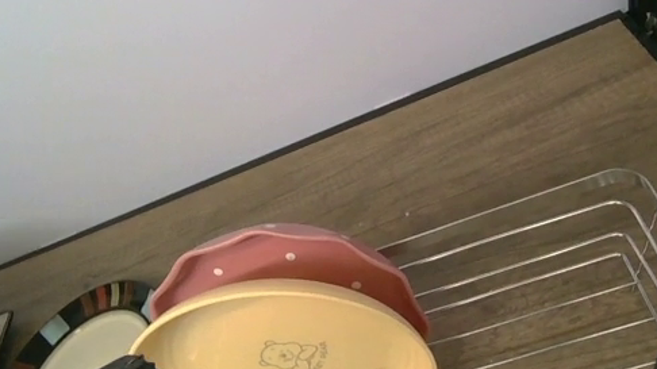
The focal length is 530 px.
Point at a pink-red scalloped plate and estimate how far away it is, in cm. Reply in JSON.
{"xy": [300, 252], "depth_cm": 34.2}
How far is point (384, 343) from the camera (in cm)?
35.2
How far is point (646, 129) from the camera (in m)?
0.506
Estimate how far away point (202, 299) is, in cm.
28.1
